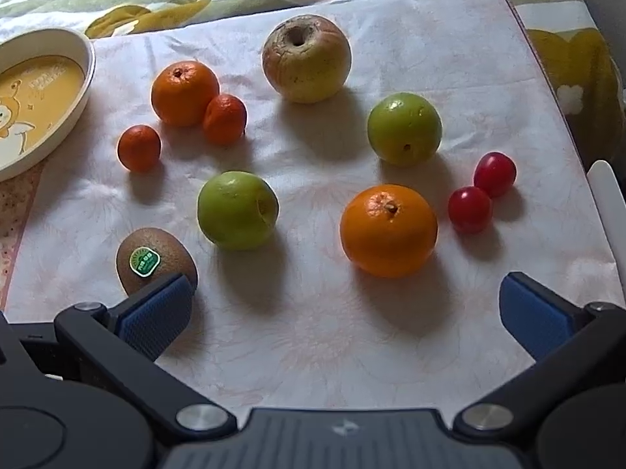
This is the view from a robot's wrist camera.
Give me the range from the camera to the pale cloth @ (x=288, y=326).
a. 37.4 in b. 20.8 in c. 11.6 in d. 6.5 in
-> c.
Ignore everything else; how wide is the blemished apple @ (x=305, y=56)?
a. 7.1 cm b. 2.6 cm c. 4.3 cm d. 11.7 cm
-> a.
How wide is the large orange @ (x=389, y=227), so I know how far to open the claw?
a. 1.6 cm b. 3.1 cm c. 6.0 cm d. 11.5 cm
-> c.
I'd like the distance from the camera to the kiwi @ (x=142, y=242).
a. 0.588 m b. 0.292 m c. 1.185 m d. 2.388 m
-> b.
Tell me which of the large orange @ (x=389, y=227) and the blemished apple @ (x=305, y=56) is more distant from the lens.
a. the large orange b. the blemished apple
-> b.
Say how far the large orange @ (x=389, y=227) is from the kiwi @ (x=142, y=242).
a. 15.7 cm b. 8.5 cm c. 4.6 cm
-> a.
